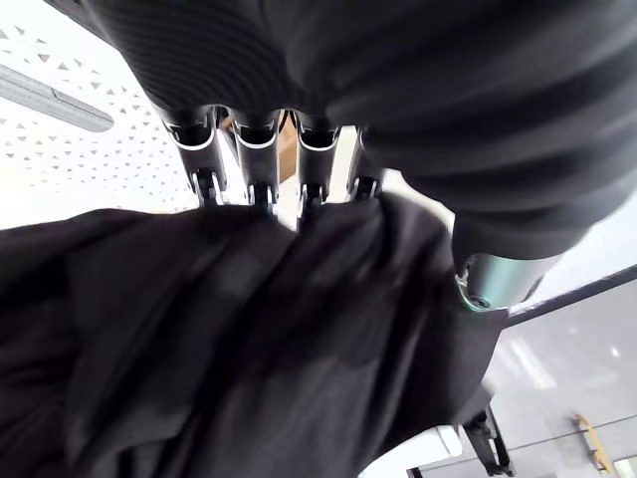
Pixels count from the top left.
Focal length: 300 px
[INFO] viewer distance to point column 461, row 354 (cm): 10.7
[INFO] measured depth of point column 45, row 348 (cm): 8.7
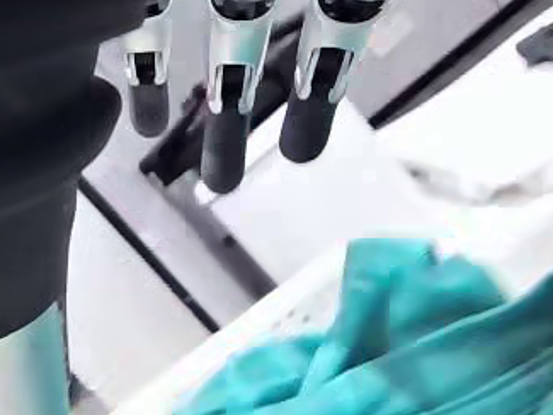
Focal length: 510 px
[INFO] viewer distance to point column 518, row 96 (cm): 73.8
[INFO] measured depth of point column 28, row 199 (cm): 5.5
